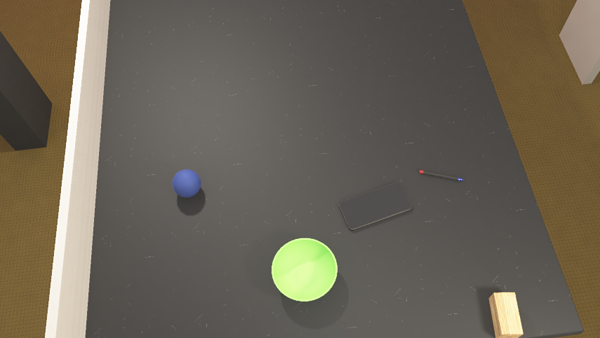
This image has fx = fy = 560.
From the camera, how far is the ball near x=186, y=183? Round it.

4 feet

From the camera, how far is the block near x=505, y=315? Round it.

4 feet

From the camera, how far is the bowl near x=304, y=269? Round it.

4 feet

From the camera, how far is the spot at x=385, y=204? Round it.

4 feet

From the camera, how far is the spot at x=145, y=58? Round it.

5 feet

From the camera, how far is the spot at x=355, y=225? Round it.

4 feet

